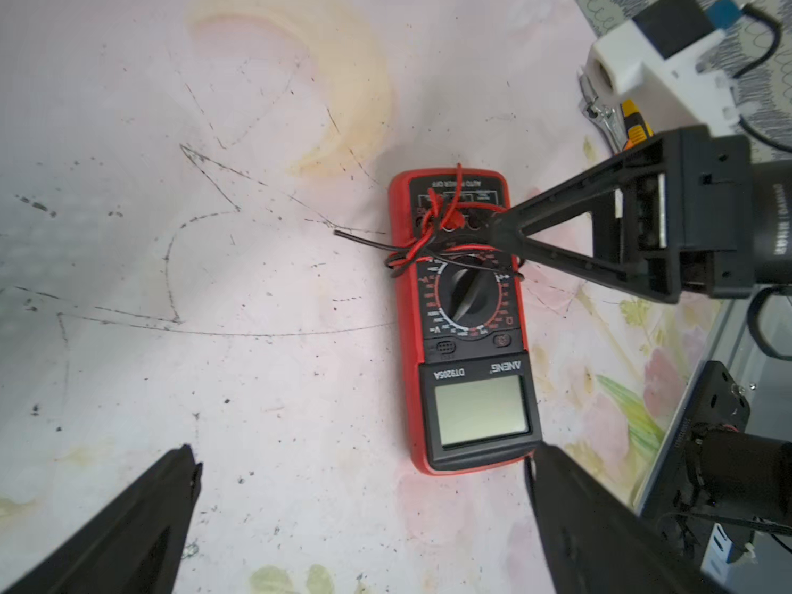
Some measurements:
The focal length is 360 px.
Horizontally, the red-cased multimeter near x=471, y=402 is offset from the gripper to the right.
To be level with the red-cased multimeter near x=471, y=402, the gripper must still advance 10.2 centimeters.
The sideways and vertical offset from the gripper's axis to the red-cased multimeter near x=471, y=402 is 6.8 centimeters to the right and 8.4 centimeters down.
